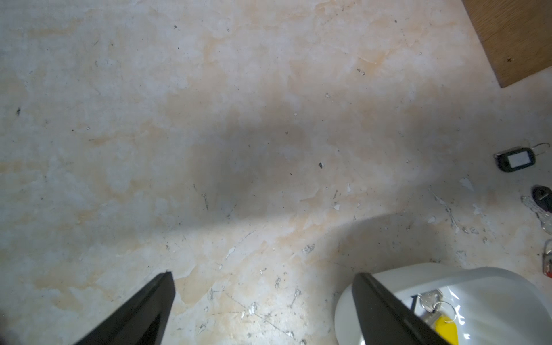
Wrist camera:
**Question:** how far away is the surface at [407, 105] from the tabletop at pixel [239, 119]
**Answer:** ~0.205 m

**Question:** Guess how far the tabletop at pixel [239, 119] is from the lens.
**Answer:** ~0.216 m

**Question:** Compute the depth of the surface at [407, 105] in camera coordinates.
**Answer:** ~0.235 m

